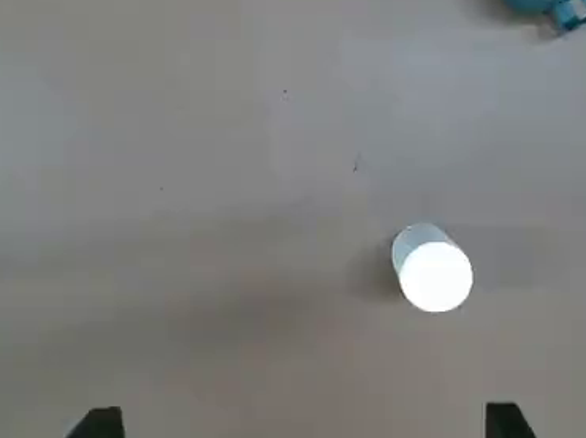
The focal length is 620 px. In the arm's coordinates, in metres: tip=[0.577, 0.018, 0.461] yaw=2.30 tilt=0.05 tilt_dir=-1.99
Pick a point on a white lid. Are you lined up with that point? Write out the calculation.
White lid: at (434, 279)
Going straight down, the gripper lands at: (346, 216)
Gap right in the image ≈ 0.072 m
Gap up in the image ≈ -0.036 m
Image right, in the arm's axes = (cos(yaw), sin(yaw)) = (cos(2.30), sin(2.30)) = (-0.666, 0.746)
Image up, in the arm's axes = (-sin(yaw), cos(yaw)) = (-0.746, -0.666)
Move = gap right × image right + gap up × image up = 0.072 × (-0.666, 0.746) + (-0.036) × (-0.746, -0.666) = (-0.021, 0.078) m
Goal = tip + move = (0.577, 0.018) + (-0.021, 0.078) = (0.556, 0.096) m
Length of the move = √((-0.021)² + 0.078²) = 0.081 m
Lined up (within 0.02 m)? 0.081 ≥ 0.02, so no
